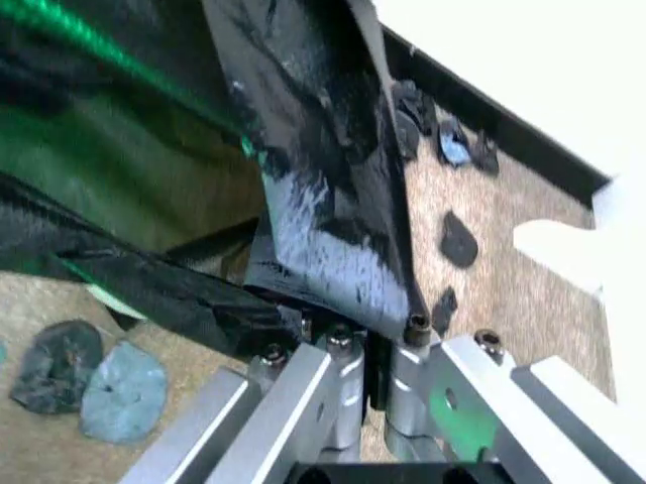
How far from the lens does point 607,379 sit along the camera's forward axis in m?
0.368

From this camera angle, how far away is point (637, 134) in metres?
0.421

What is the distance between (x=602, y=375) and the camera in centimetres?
37.2

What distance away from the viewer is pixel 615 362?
1.215ft
